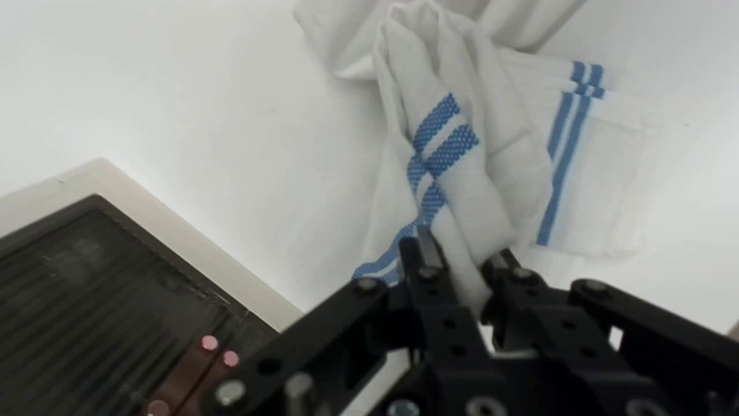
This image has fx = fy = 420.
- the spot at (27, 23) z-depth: 428 millimetres
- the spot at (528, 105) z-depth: 332 millimetres
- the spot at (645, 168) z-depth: 347 millimetres
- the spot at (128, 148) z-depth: 463 millimetres
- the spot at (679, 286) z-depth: 375 millimetres
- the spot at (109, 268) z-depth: 410 millimetres
